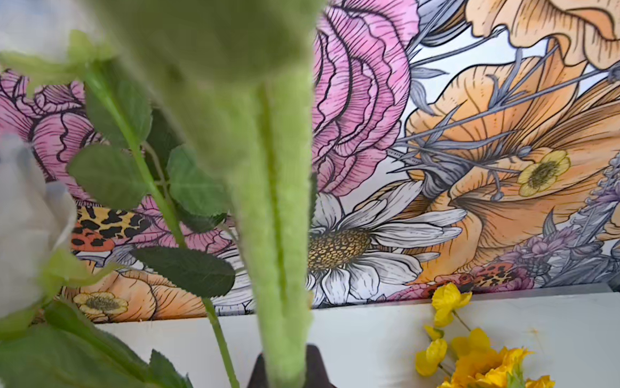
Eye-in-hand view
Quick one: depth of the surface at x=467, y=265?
54.6 cm from the camera.
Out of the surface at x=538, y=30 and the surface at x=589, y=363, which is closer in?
The surface at x=538, y=30 is closer to the camera.
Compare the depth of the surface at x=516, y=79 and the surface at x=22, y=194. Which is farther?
The surface at x=516, y=79 is further away.
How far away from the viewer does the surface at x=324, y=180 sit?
The camera is 36.0 cm from the surface at x=324, y=180.
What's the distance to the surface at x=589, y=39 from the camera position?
Around 30.2 cm.
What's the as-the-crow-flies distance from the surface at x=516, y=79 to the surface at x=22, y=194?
Around 35.4 cm.
